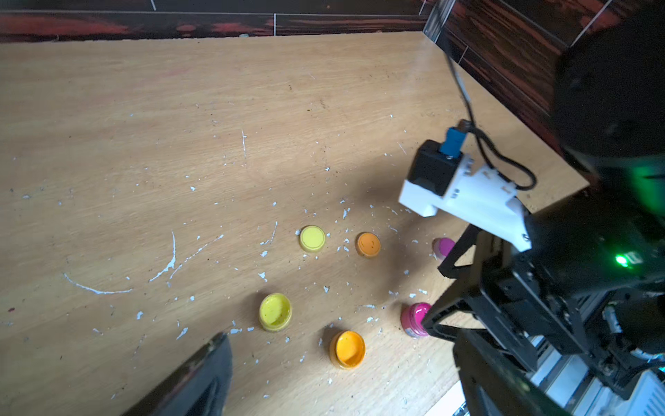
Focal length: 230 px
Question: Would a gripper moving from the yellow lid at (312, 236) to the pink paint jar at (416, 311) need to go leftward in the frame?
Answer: No.

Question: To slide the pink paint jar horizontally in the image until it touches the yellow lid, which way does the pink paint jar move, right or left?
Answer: Left.

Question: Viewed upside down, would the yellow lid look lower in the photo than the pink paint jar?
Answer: Yes.

